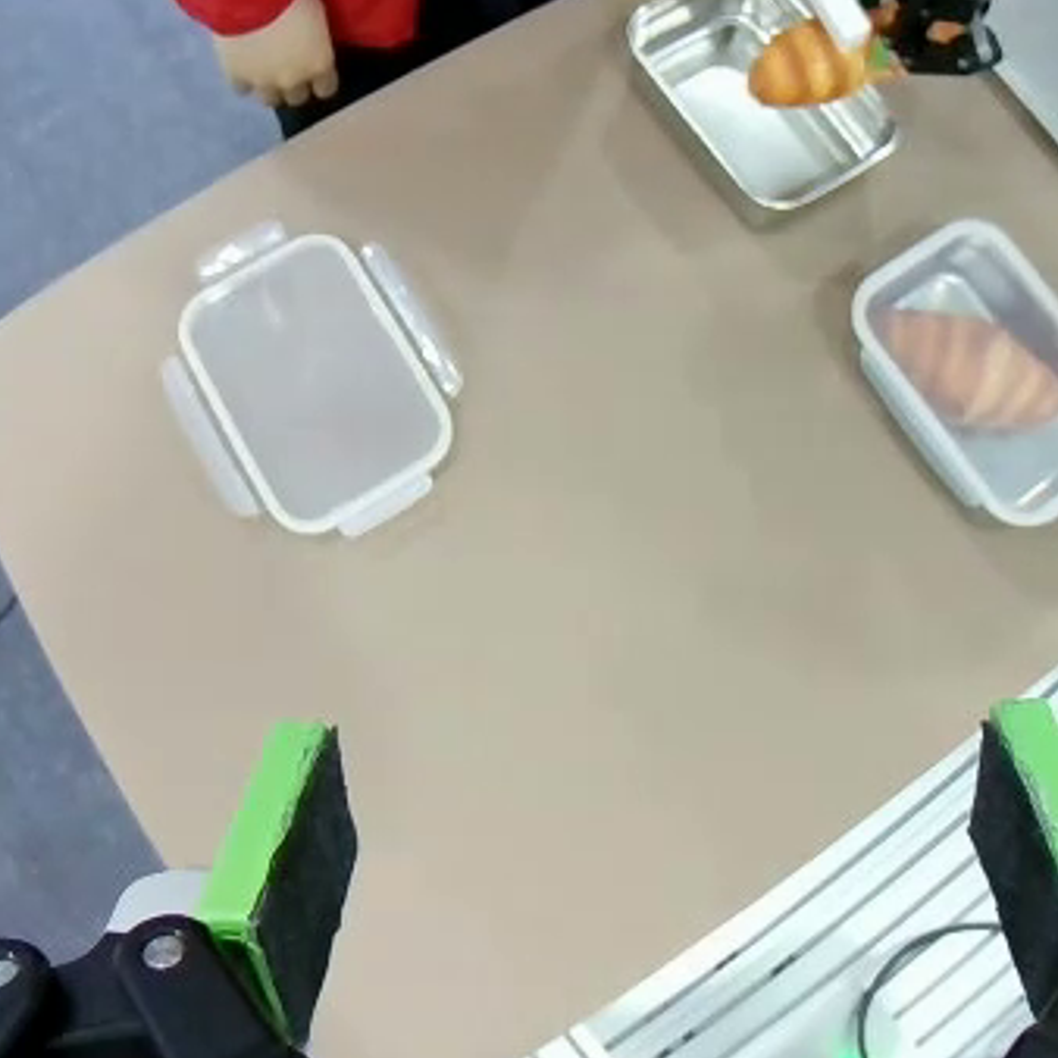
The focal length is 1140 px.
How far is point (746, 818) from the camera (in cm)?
66.3
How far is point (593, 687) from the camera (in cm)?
67.6
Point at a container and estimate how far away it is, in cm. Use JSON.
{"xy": [965, 270], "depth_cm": 75.6}
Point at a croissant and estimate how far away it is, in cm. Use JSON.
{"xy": [971, 370], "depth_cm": 71.7}
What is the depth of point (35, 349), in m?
0.696
